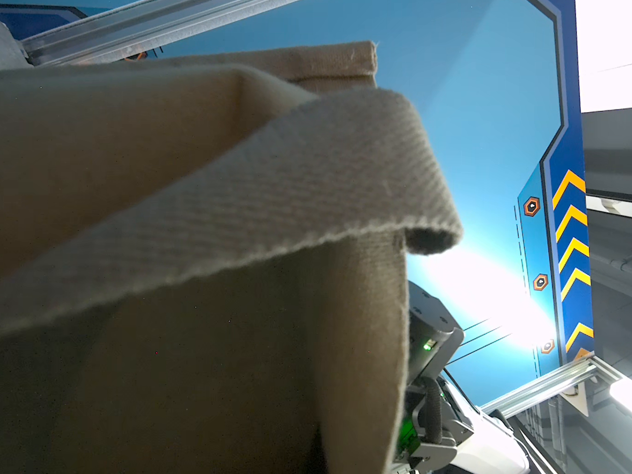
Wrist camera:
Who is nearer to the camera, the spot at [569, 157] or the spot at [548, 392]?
The spot at [569, 157]
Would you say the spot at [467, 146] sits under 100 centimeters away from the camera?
Yep
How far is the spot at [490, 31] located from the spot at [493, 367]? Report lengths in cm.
Roughly 74.8 centimeters
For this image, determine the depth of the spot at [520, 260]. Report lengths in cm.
Roughly 70.8 centimeters
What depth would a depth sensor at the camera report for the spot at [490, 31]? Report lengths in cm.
Roughly 57.5 centimeters
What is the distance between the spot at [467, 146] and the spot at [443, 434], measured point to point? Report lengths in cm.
Roughly 54.1 centimeters
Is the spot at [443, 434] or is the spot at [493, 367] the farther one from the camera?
The spot at [493, 367]
